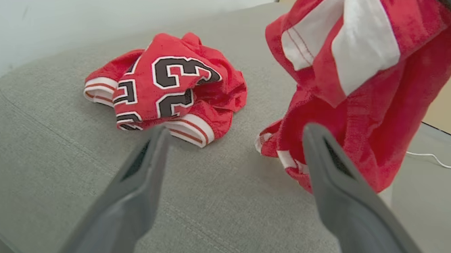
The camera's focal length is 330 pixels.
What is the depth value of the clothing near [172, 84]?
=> 34.2cm
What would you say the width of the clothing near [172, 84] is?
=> 14.7cm
